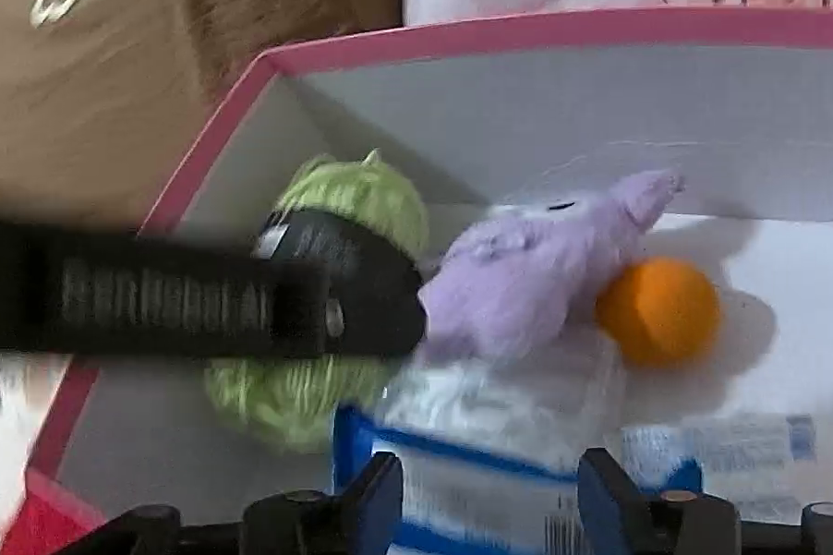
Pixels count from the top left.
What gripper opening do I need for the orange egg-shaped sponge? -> From the image, the width of the orange egg-shaped sponge is estimated at 3.9 centimeters.
